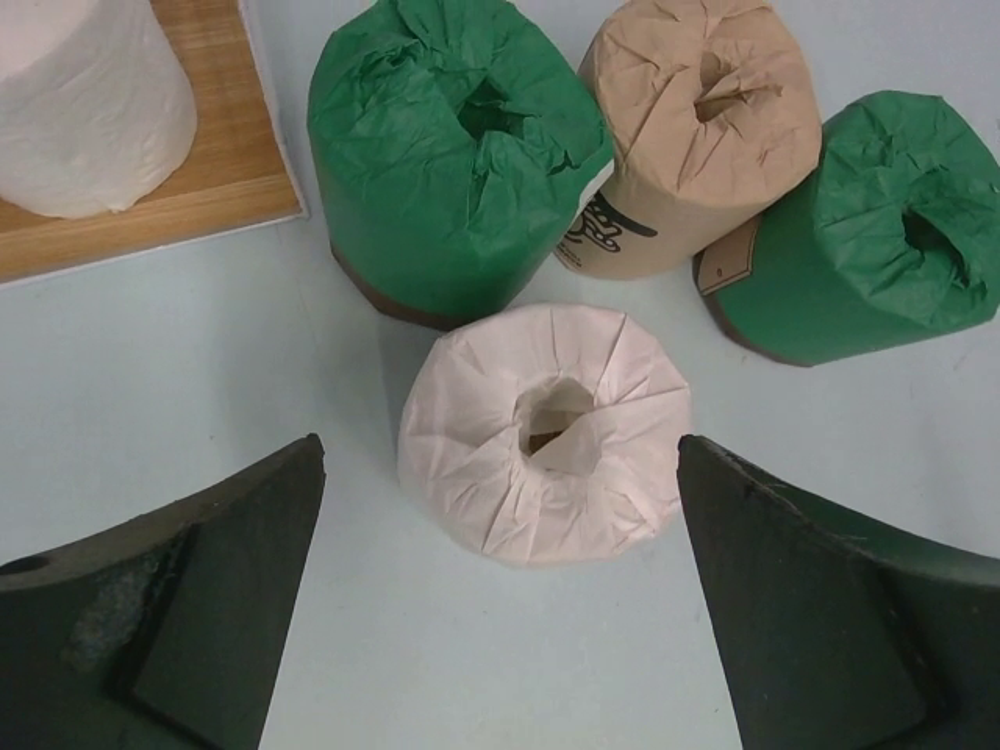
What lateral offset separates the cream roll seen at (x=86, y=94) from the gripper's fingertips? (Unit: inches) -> 6.0 in left
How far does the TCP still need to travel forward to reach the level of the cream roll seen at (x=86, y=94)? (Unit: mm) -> Around 143 mm
